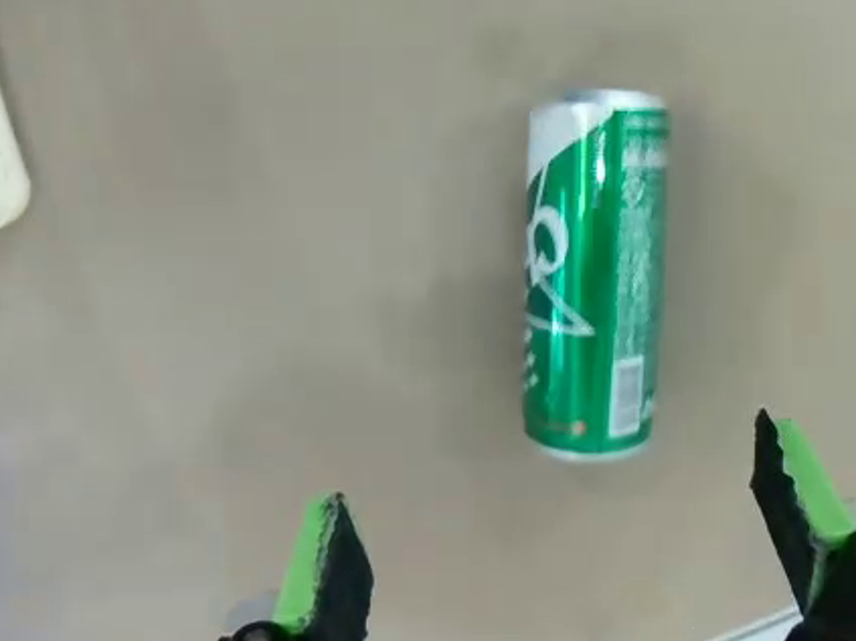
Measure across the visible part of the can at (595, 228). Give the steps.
Physical span ~ 12.0 cm
Endpoints: (589, 458), (599, 92)
Span in the image = sqrt((599 - 589)**2 + (458 - 92)**2) = 366 px
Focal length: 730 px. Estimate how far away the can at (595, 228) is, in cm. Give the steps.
Depth = focal length * physical span / span in the image = 730 * 12.0 / 366 = 23.9 cm
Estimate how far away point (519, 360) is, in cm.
27.2
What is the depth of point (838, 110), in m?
0.280
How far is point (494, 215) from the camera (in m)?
0.263
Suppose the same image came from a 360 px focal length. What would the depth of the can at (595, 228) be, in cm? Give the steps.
Depth = focal length * physical span / span in the image = 360 * 12.0 / 366 = 11.8 cm
